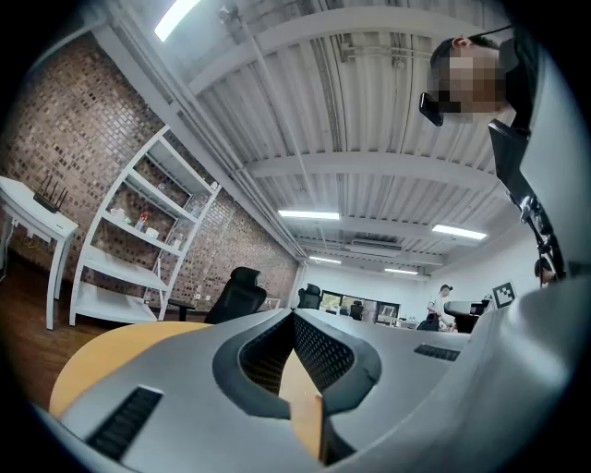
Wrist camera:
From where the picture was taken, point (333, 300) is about 5452 mm away.
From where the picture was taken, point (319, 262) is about 5606 mm away.
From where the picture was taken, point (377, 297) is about 4646 mm away.
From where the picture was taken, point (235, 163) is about 2112 mm away.
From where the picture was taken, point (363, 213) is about 2927 mm away.
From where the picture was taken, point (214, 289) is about 2430 mm away.
